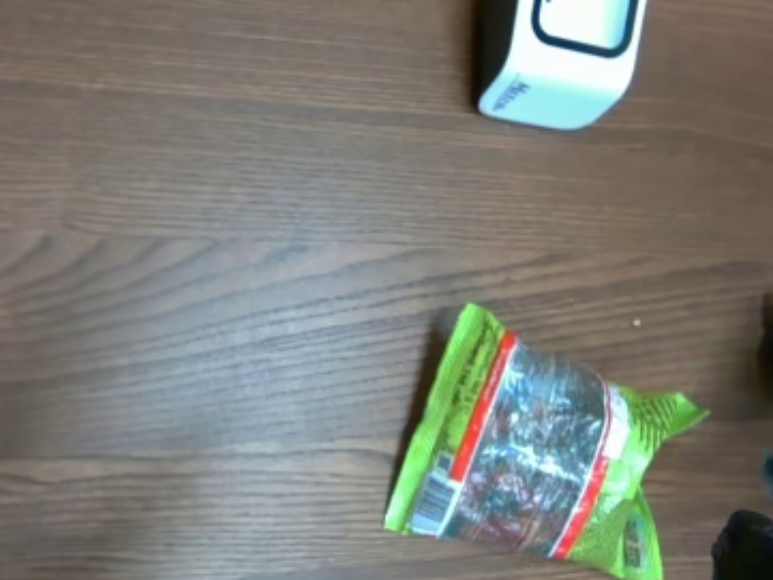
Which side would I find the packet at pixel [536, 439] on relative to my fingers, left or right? right
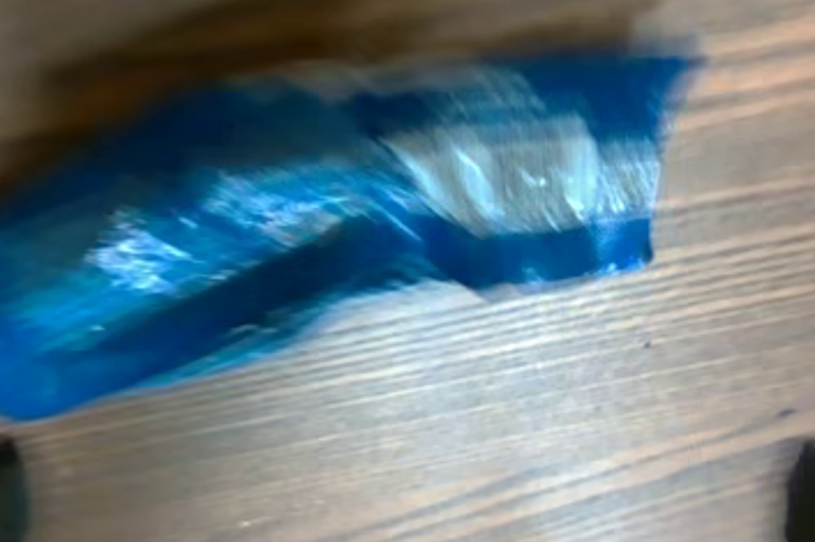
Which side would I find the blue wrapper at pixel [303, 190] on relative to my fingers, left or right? left
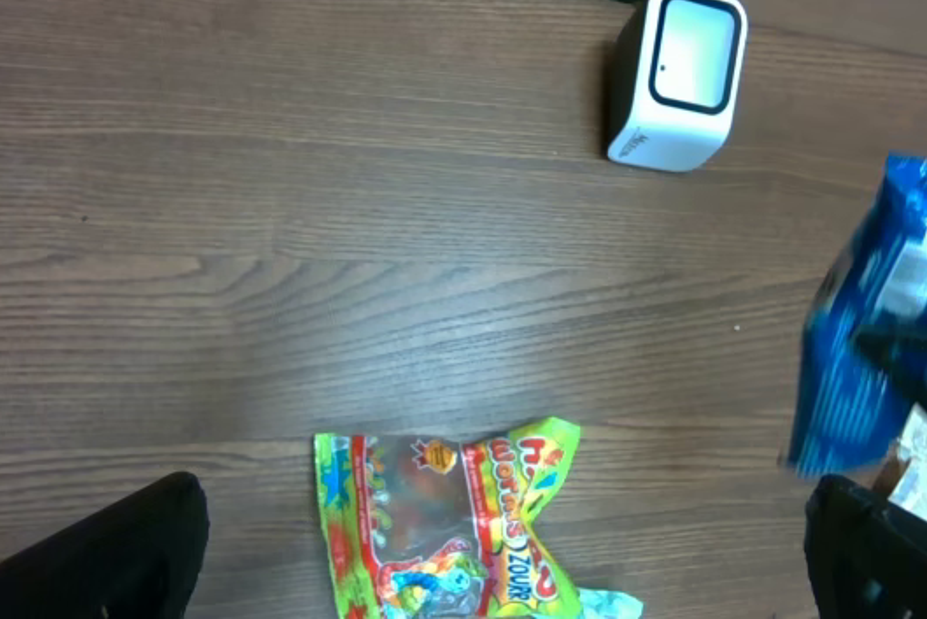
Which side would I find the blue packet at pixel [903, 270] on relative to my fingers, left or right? right
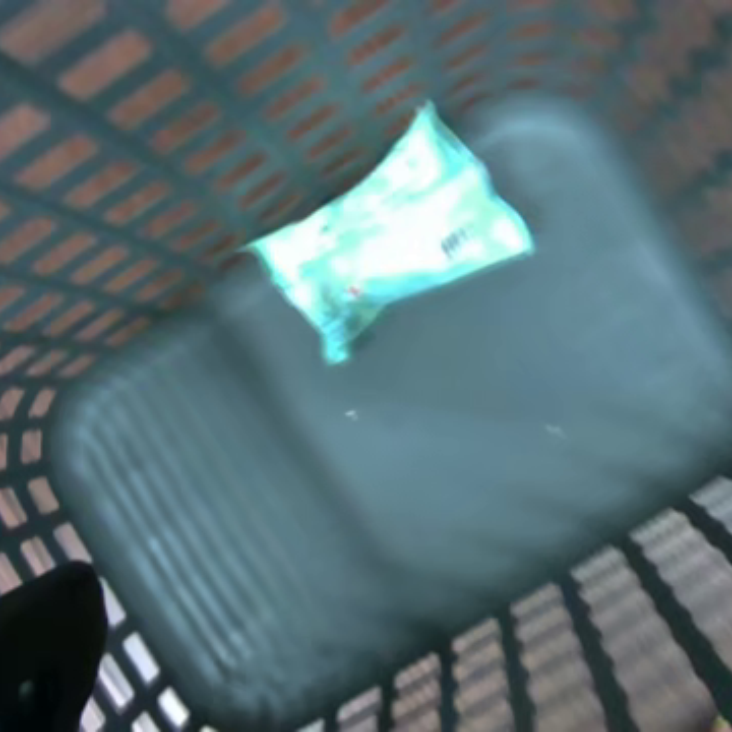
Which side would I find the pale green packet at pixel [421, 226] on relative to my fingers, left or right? left
